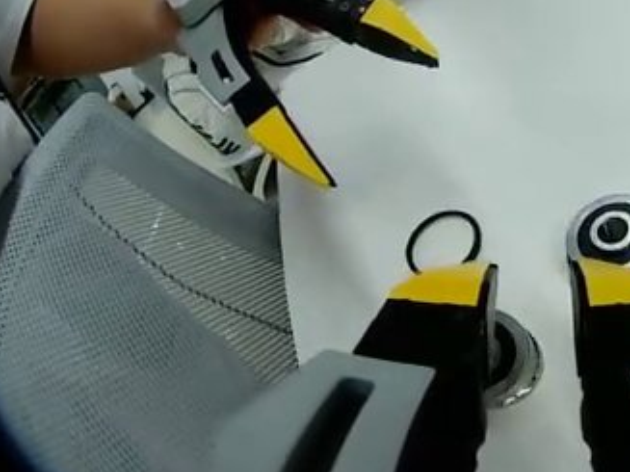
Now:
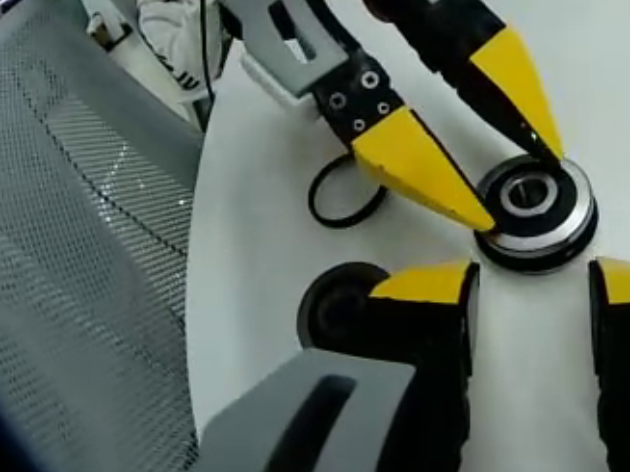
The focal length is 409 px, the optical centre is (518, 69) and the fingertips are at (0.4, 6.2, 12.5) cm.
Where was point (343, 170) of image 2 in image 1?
[435, 227]
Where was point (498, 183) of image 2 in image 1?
[586, 224]
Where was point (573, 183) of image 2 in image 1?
out of view
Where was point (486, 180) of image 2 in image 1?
[575, 221]
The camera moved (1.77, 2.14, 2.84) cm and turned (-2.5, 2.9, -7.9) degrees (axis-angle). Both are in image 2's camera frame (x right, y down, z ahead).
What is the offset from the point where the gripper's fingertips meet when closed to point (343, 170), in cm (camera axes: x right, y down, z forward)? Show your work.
Same point in image 1: (435, 227)
Lens distortion: too large to triangulate
Depth ~ 18.4 cm
Right of the camera ~ -8.6 cm
Down from the camera ~ 5.0 cm
Offset = (right, down, depth) - fingertips = (-8.6, 5.0, 18.4) - (0.4, 6.2, 12.5) = (-9.0, -1.2, 5.9) cm
Would the fingertips close on that exact spot? no
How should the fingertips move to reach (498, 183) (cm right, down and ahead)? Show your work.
Same point in image 1: (586, 224)
Lens distortion: too large to triangulate
Depth ~ 13.7 cm
Right of the camera = (x - centre x) * depth / focal length = (498 - 518) * 13.7 / 409 = -0.7 cm
Down from the camera = (y - centre y) * depth / focal length = (183 - 69) * 13.7 / 409 = 3.8 cm
Offset = (right, down, depth) - fingertips = (-0.7, 3.8, 13.7) - (0.4, 6.2, 12.5) = (-1.1, -2.4, 1.2) cm
Would the fingertips close on that exact spot? no
